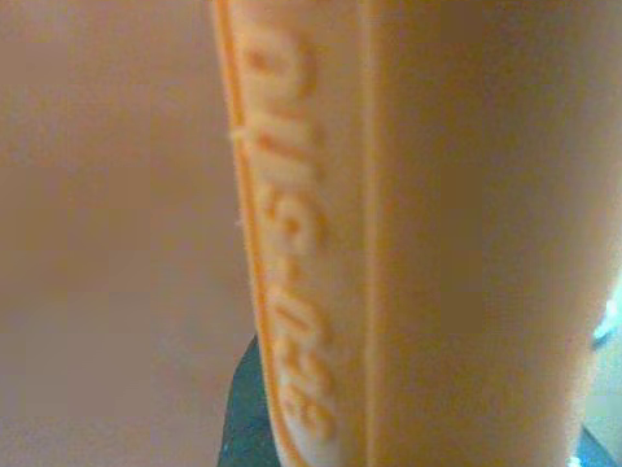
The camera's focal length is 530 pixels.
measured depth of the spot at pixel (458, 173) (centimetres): 4.6
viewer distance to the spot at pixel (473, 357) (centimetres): 5.4
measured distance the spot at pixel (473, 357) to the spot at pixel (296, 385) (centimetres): 2.2
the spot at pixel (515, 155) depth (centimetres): 4.5
